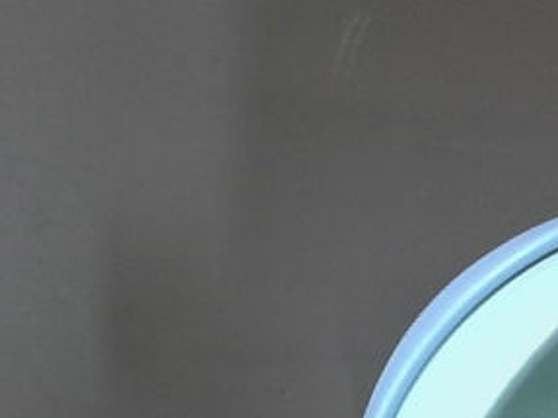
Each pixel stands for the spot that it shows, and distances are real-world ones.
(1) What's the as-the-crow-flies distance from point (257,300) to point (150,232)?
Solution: 30 millimeters
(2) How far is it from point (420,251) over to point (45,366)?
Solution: 93 millimeters
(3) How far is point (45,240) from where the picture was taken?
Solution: 207 millimeters
